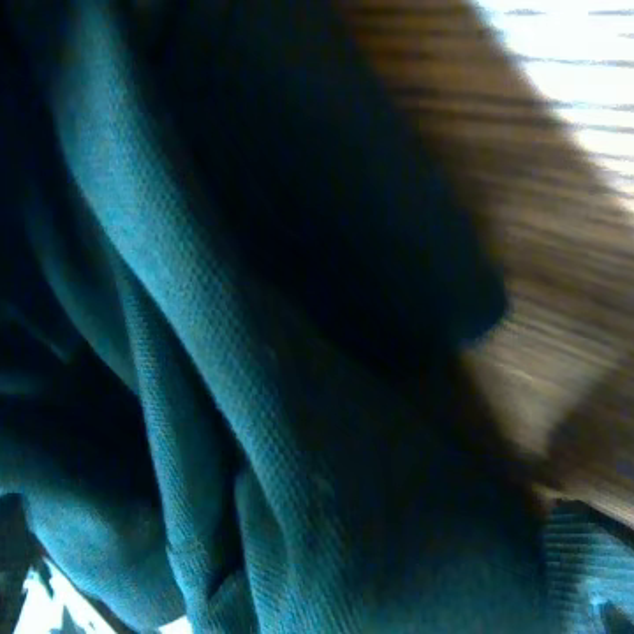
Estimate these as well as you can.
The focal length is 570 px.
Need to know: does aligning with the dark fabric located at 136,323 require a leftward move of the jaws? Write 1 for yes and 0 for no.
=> 1
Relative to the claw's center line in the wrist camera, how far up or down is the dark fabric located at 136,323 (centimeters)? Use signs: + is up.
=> +3.0
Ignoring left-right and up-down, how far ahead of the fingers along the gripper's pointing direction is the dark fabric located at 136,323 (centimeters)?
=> 1.4
